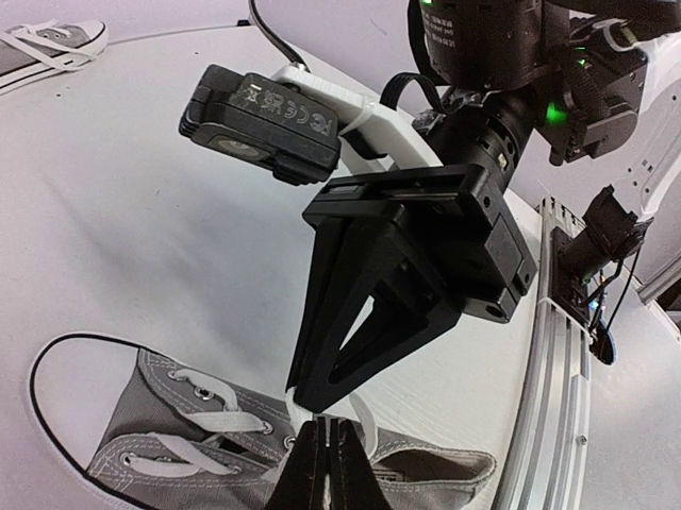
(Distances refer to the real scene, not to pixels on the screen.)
distance from the spot at (201, 315) to the spot at (232, 168) is roughly 0.166m
From the lens, the spot at (232, 168) is about 0.344m away.
The z-distance from the camera to the spot at (256, 237) is 0.300m.
The actual distance between the spot at (78, 277) and the spot at (427, 155) is close to 0.234m.
The front-to-back separation from the spot at (427, 155) back to the spot at (201, 315) is 0.102m.
